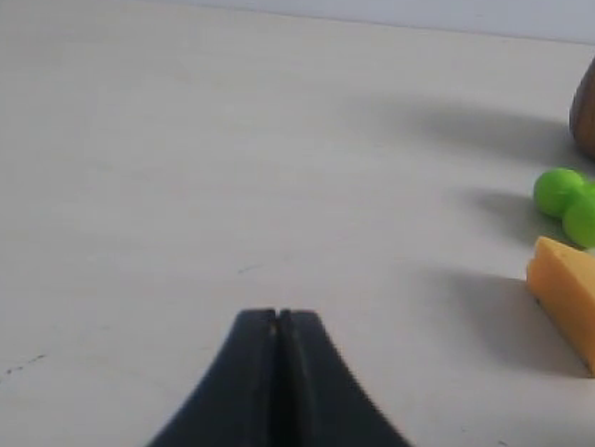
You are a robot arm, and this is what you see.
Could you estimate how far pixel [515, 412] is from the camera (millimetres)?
Approximately 265 mm.

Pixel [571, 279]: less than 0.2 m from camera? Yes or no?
No.

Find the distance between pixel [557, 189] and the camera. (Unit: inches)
Looks like 13.6 in.

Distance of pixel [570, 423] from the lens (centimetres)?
Around 26.4 cm.

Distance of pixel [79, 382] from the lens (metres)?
That's 0.254 m.

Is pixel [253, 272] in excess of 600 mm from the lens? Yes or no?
No.

